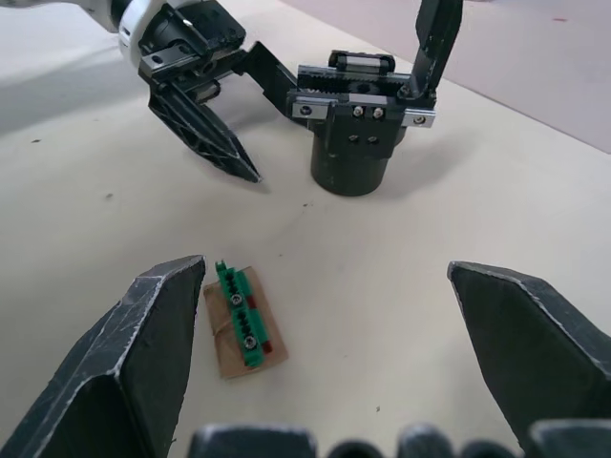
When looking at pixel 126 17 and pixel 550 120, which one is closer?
pixel 126 17

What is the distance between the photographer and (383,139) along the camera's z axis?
18.8 centimetres

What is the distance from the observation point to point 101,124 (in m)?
0.252

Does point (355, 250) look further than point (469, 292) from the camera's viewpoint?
Yes

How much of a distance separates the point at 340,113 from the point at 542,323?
0.134m

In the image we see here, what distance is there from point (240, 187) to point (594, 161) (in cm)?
23.9

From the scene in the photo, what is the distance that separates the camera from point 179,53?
0.680 ft

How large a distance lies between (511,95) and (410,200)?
162mm

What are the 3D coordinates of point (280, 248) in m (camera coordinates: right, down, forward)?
(-0.012, 0.012, 0.194)

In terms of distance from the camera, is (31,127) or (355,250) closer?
(355,250)

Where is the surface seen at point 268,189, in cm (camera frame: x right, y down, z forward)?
(-2.1, -2.1, 21.9)

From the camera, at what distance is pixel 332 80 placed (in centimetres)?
19.8

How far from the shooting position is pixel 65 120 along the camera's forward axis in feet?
0.830

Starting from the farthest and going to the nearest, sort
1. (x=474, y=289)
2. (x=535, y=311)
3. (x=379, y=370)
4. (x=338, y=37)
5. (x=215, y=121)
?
(x=338, y=37) → (x=215, y=121) → (x=379, y=370) → (x=474, y=289) → (x=535, y=311)

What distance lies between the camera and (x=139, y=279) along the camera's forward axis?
76 millimetres

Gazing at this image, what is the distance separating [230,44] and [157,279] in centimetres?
18.8

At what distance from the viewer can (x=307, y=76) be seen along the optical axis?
19.8 centimetres

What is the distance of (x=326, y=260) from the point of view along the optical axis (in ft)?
0.625

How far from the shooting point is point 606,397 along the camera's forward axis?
0.057 metres

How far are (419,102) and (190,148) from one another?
128mm

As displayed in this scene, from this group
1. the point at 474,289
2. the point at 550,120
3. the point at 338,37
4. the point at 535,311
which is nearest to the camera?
the point at 535,311

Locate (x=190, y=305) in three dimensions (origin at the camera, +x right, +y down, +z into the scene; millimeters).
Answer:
(-28, 20, 92)

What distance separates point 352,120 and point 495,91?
7.46 inches
